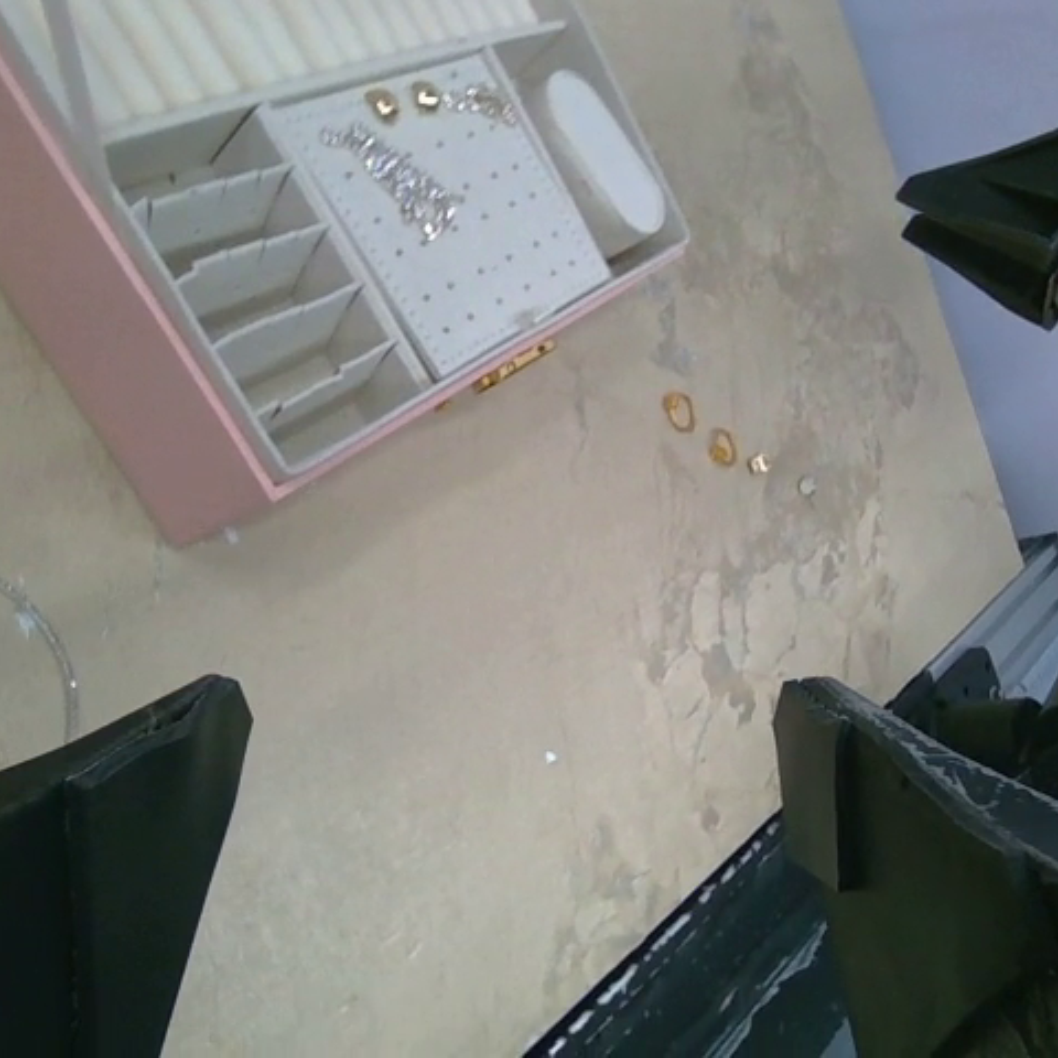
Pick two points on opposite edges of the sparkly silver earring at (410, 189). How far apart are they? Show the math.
Real size: about 4.4 cm
Opposite edges: (349, 128), (449, 228)
Size in pixels = sqrt((449 - 349)^2 + (228 - 128)^2) = 141 px
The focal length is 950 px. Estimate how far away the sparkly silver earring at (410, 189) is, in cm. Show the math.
Distance = focal length * real size / size in pixels = 950 * 4.4 / 141 = 29.6 cm
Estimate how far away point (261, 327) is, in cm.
26.6
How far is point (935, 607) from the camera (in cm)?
66.2
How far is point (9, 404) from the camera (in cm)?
29.1
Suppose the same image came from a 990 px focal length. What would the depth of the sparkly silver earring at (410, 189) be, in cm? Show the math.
Distance = focal length * real size / size in pixels = 990 * 4.4 / 141 = 30.9 cm
